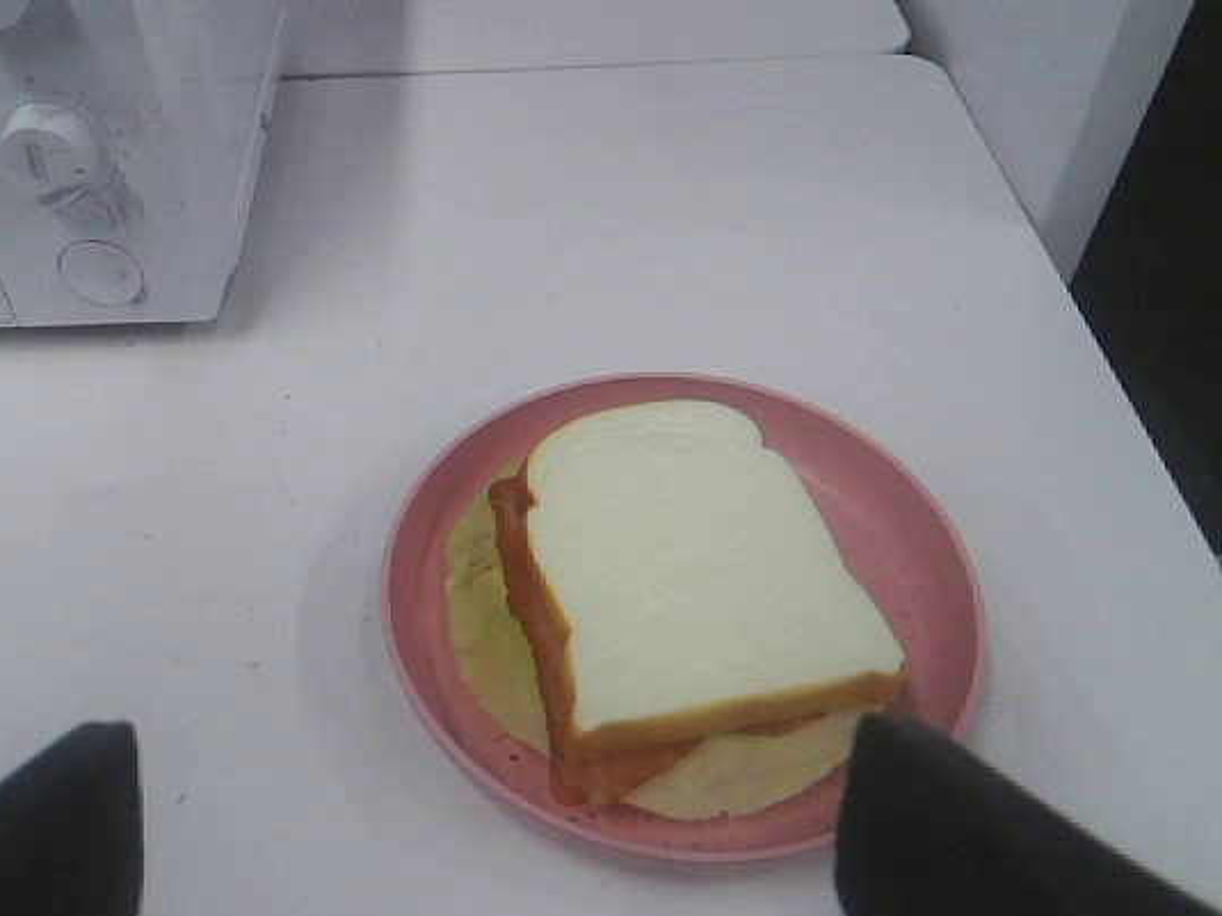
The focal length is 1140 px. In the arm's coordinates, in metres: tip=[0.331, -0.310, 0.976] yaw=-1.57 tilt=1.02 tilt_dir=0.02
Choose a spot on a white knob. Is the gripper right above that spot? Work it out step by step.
White knob: at (51, 149)
Going straight down, the gripper lands: below the picture
Error right in the picture ≈ -0.166 m
Error up in the picture ≈ 0.328 m
Picture right, in the arm's axes = (cos(yaw), sin(yaw)) = (cos(-1.57), sin(-1.57)) = (0.001, -1.000)
Picture up, in the arm's axes = (-sin(yaw), cos(yaw)) = (1.000, 0.001)
Move = error right × picture right + error up × picture up = -0.166 × (0.001, -1.000) + 0.328 × (1.000, 0.001) = (0.328, 0.166) m
Goal = tip + move = (0.331, -0.310) + (0.328, 0.166) = (0.659, -0.144) m
Length of the move = √(0.328² + 0.166²) = 0.368 m
Lined up (within 0.02 m)? 0.368 ≥ 0.02, so no
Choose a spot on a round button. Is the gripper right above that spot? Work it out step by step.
Round button: at (103, 272)
Going straight down, the gripper lands: below the picture
Error right in the picture ≈ -0.169 m
Error up in the picture ≈ 0.339 m
Picture right, in the arm's axes = (cos(yaw), sin(yaw)) = (cos(-1.57), sin(-1.57)) = (0.001, -1.000)
Picture up, in the arm's axes = (-sin(yaw), cos(yaw)) = (1.000, 0.001)
Move = error right × picture right + error up × picture up = -0.169 × (0.001, -1.000) + 0.339 × (1.000, 0.001) = (0.339, 0.169) m
Goal = tip + move = (0.331, -0.310) + (0.339, 0.169) = (0.670, -0.141) m
Length of the move = √(0.339² + 0.169²) = 0.379 m
Lined up (within 0.02 m)? 0.379 ≥ 0.02, so no
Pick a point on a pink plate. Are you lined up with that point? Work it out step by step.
Pink plate: at (898, 542)
Going straight down, the gripper lands: below the picture
Error right in the picture ≈ 0.152 m
Error up in the picture ≈ 0.200 m
Picture right, in the arm's axes = (cos(yaw), sin(yaw)) = (cos(-1.57), sin(-1.57)) = (0.001, -1.000)
Picture up, in the arm's axes = (-sin(yaw), cos(yaw)) = (1.000, 0.001)
Move = error right × picture right + error up × picture up = 0.152 × (0.001, -1.000) + 0.200 × (1.000, 0.001) = (0.200, -0.152) m
Goal = tip + move = (0.331, -0.310) + (0.200, -0.152) = (0.531, -0.462) m
Length of the move = √(0.200² + (-0.152)²) = 0.251 m
Lined up (within 0.02 m)? 0.251 ≥ 0.02, so no
